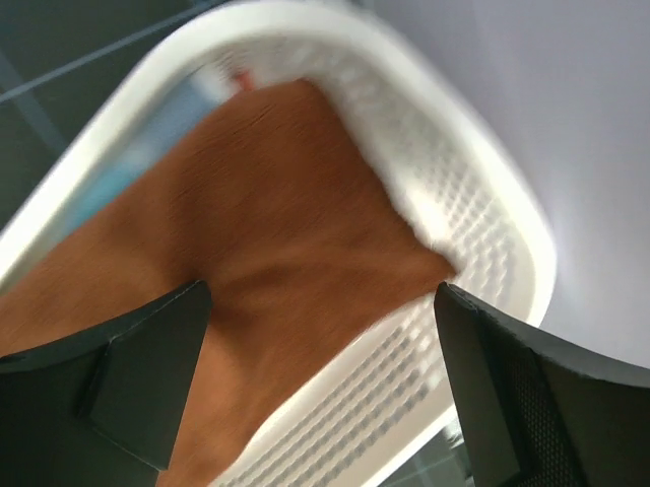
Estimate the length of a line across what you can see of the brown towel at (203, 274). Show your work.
True span ~ 12.3 cm
Endpoints: (129, 188), (299, 385)
Span in the image = sqrt((299 - 129)**2 + (385 - 188)**2) = 260 px
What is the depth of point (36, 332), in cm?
16.0
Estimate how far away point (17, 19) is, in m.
0.195
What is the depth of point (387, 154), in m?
0.250
